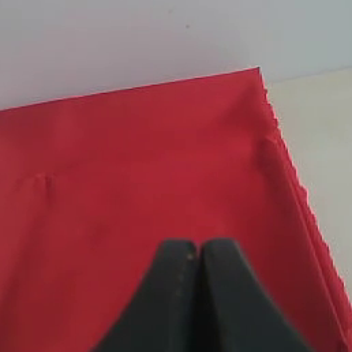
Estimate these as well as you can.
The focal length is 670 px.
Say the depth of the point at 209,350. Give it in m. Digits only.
0.097
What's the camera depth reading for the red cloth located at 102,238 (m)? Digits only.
0.498
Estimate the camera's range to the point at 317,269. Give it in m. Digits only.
0.405
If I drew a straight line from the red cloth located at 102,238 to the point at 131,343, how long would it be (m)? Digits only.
0.417
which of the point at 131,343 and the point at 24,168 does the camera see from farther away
point at 24,168
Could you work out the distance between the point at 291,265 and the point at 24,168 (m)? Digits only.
0.279
